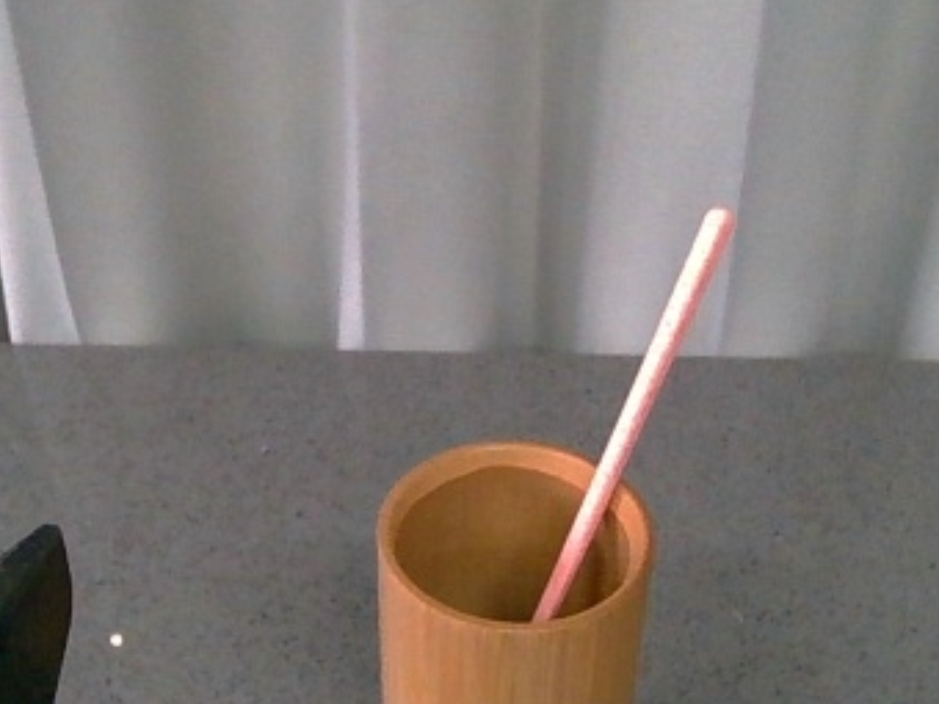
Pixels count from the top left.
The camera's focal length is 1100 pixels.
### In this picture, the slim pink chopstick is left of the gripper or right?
Right

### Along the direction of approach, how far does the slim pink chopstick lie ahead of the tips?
203 mm

